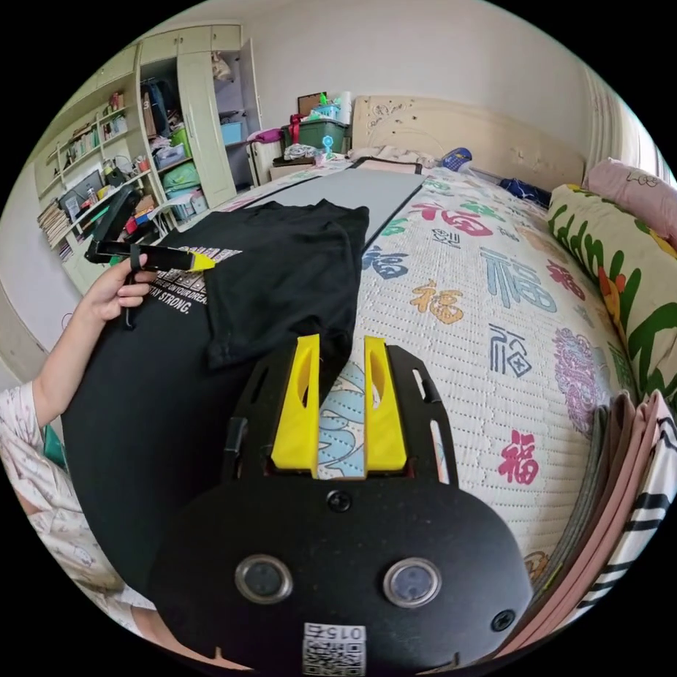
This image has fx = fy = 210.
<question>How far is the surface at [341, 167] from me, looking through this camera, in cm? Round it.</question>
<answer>About 145 cm</answer>
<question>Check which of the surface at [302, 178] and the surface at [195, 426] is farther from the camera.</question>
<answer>The surface at [302, 178]</answer>
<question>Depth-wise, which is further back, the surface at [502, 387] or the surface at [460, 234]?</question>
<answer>The surface at [460, 234]</answer>
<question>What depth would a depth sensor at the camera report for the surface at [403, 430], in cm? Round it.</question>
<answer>About 7 cm</answer>
